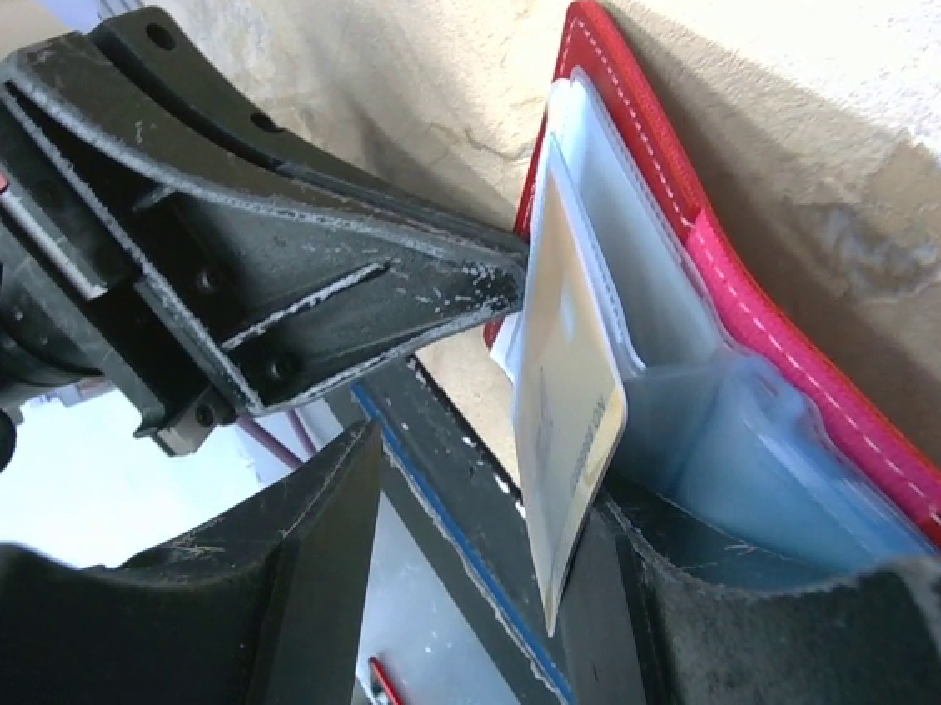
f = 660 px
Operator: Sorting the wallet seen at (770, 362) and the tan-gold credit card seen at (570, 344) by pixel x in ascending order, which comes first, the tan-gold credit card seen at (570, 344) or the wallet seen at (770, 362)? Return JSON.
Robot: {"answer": "the tan-gold credit card"}
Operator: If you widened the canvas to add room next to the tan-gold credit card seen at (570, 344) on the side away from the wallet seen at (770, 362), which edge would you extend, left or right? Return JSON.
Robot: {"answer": "left"}
